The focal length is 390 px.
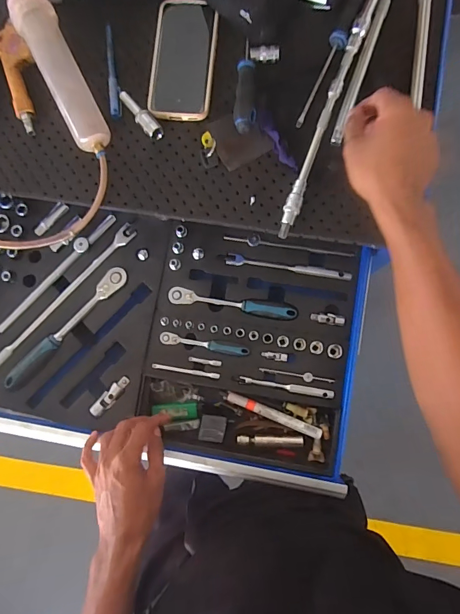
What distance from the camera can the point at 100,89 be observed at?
1.803 feet

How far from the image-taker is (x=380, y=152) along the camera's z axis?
1.278ft

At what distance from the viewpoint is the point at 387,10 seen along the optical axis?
52.0 cm

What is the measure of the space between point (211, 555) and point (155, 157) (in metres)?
0.489

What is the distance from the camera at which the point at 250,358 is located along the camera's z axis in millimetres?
569

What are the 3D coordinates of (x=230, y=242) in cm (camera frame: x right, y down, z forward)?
(0.0, -9.7, 59.4)

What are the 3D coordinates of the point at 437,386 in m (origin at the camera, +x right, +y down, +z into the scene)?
(0.192, 0.074, 0.364)

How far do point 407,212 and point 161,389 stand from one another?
39.8 centimetres

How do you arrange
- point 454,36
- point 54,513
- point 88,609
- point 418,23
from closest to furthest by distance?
point 88,609 < point 418,23 < point 54,513 < point 454,36

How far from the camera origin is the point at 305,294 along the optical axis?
0.576 meters

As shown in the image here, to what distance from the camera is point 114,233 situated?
0.610m

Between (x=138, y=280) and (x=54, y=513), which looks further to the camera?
(x=54, y=513)

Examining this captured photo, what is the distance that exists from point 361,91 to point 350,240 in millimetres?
192

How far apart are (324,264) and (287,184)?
138 mm

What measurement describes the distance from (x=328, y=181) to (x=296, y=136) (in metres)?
0.071

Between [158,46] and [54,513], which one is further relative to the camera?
[54,513]

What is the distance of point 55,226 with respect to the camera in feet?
2.061

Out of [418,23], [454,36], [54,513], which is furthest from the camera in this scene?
[454,36]

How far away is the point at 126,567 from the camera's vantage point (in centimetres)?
41.9

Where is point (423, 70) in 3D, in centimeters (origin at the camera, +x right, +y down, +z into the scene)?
(24.8, -30.3, 50.4)

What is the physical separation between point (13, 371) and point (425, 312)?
21.88 inches

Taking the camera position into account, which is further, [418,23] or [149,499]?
[418,23]

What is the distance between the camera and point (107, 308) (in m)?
0.597
